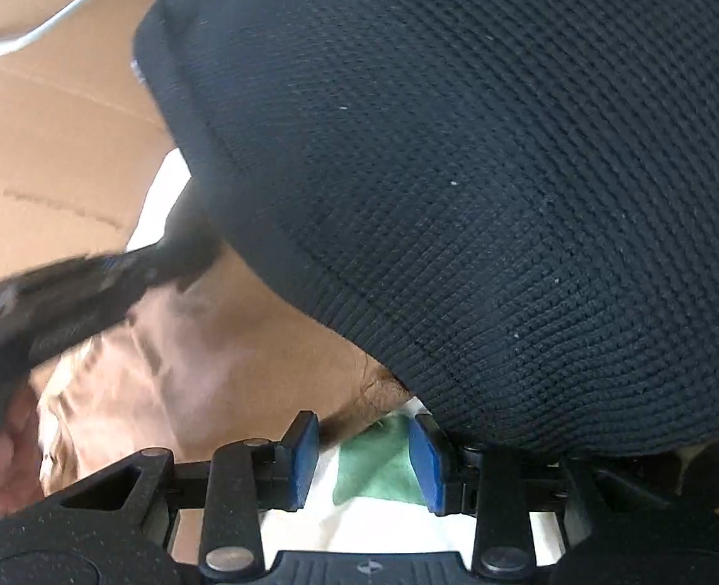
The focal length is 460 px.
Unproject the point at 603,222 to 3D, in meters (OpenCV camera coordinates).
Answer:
(0.043, -0.013, 0.074)

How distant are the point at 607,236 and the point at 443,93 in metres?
0.042

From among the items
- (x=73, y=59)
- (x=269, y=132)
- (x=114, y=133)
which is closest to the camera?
(x=269, y=132)

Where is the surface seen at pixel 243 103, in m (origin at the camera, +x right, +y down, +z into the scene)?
(-0.033, -0.054, 0.124)

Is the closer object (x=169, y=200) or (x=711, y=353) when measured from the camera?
(x=711, y=353)

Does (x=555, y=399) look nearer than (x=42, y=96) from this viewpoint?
Yes

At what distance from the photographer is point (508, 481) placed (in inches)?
2.98

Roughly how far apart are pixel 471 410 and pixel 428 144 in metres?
0.056

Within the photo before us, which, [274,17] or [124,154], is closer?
[274,17]

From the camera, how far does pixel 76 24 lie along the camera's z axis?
0.793ft

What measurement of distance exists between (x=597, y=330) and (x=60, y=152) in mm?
402

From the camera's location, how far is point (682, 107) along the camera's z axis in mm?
63

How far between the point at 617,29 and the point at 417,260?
6.4 cm

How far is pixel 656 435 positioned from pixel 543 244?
4.5cm

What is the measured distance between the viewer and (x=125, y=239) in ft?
1.388

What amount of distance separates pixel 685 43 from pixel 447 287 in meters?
0.068

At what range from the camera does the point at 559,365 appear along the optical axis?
0.260ft

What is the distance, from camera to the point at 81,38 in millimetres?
253

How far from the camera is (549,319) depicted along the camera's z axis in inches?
3.09

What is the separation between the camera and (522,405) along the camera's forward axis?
8.6 cm

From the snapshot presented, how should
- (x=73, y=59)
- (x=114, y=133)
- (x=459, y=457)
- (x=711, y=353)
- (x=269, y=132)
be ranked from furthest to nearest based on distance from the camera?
(x=114, y=133)
(x=73, y=59)
(x=269, y=132)
(x=459, y=457)
(x=711, y=353)

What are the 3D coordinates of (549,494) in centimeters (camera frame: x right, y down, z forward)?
(3.5, 3.7, 7.6)

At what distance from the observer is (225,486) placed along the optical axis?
7.4 cm
